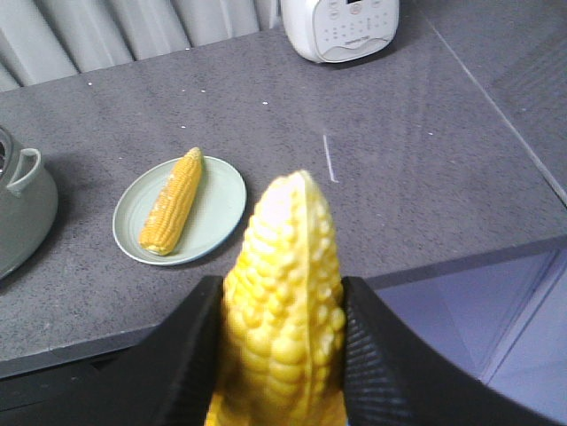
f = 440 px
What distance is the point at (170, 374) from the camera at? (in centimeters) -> Depth: 7.1 cm.
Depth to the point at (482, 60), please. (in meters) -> 0.749 m, roughly.
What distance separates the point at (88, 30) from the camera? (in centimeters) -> Roughly 89.1 cm from the viewpoint.
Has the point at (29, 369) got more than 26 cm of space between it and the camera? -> Yes
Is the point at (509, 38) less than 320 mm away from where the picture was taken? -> No
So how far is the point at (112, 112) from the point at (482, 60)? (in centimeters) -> I get 67.2 cm.
